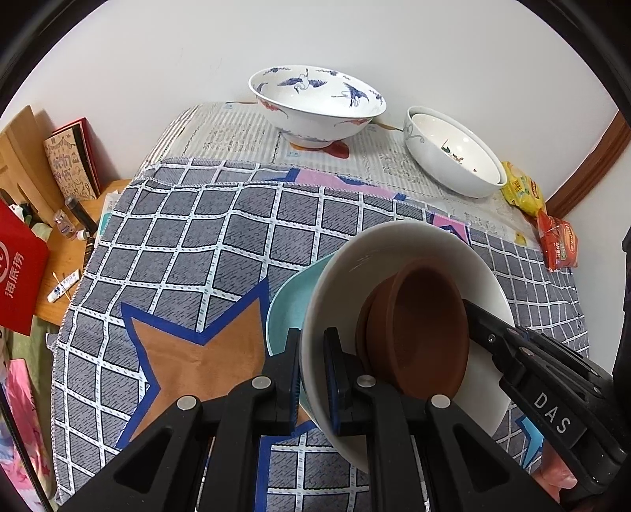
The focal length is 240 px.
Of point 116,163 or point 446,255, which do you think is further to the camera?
point 116,163

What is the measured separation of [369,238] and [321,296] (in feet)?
0.121

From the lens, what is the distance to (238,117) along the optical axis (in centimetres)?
30.7

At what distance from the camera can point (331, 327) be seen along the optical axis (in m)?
0.101

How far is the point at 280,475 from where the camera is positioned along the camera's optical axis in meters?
0.138

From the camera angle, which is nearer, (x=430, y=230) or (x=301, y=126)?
(x=430, y=230)

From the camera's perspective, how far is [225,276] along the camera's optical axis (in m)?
0.182

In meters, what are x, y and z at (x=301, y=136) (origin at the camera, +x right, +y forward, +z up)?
(-0.011, 0.255, 0.163)

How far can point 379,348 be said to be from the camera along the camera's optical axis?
8.7 cm

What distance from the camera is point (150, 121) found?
334 millimetres

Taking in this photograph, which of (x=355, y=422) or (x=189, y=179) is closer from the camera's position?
(x=355, y=422)

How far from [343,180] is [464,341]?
214 mm

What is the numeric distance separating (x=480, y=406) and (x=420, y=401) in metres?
0.069

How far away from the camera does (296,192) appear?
0.234 m

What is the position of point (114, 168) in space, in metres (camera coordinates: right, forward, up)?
(-0.492, 0.413, 0.264)

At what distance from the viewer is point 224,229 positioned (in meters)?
0.198

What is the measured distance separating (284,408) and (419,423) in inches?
1.74

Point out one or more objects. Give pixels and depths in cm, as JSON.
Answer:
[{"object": "crane bowl", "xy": [315, 102], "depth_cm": 31.3}, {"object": "brown dish", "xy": [422, 327], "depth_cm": 11.8}, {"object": "white bowl", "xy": [394, 256], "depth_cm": 11.9}]
